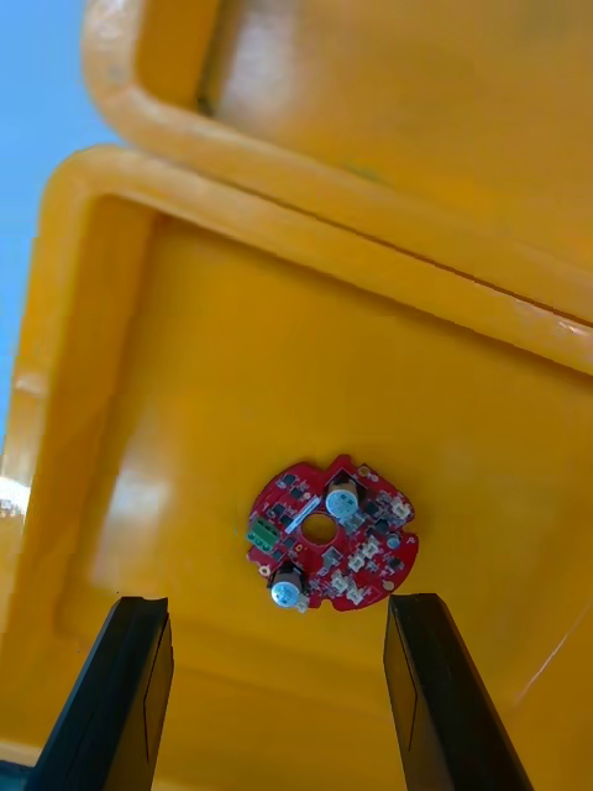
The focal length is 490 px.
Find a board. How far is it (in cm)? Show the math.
Position in the image: (331, 535)
Edges: (251, 544), (405, 525)
Span in pixels = sqrt((405 - 251)**2 + (544 - 525)**2) = 155 px
True span ~ 8.3 cm
Depth = focal length * true span / span in pixels = 490 * 8.3 / 155 = 26.2 cm
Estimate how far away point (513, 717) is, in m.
0.319
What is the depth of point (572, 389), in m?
0.241
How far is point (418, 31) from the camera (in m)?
0.192
